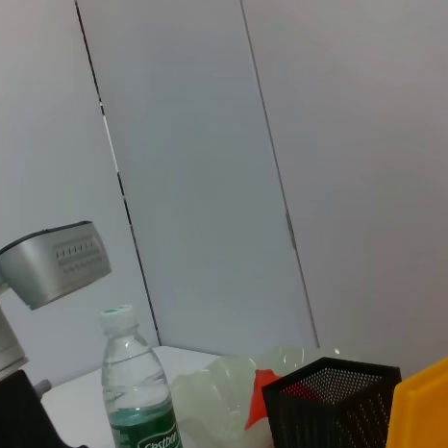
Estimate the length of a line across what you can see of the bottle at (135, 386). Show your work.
Real span ≈ 5.7 cm
Edge pixels: (103, 394), (166, 380)
Span in pixels = √((166 − 103)² + (394 − 380)²) = 65 px
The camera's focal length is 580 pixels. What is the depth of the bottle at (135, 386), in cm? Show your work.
Distance from the camera = focal length × real span / span in pixels = 580 × 5.7 / 65 = 50.9 cm
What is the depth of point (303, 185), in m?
0.69
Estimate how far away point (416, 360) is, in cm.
62.1
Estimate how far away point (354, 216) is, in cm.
64.3
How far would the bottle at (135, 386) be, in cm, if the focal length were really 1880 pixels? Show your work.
Distance from the camera = focal length × real span / span in pixels = 1880 × 5.7 / 65 = 164.9 cm
